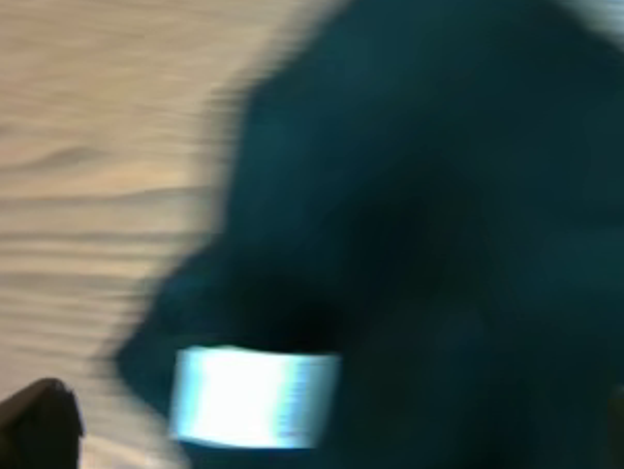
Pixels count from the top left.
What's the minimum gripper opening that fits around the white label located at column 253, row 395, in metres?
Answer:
0.038 metres
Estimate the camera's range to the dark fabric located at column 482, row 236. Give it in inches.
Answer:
9.4 inches
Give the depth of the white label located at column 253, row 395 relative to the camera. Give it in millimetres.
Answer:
258 millimetres
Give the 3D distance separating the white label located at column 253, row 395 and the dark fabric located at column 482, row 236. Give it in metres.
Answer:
0.107 metres
